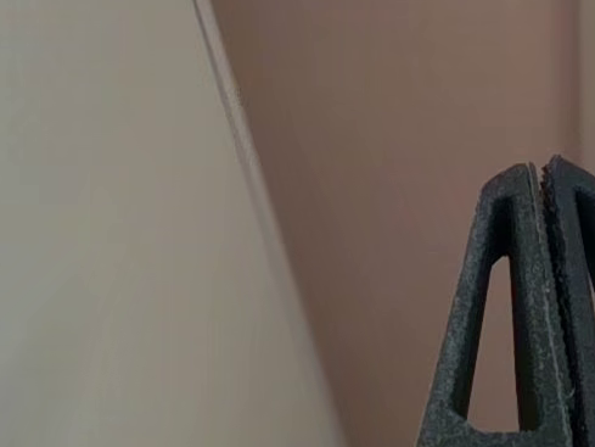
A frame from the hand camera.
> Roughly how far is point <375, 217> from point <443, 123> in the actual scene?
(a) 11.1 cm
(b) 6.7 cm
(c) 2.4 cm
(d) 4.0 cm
a
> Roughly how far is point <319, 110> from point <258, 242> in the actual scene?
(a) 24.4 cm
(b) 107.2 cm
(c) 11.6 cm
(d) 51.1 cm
c
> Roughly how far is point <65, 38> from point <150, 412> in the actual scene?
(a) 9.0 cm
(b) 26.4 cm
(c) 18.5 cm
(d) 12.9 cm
c
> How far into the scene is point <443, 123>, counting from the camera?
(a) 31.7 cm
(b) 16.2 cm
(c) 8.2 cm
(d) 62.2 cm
d
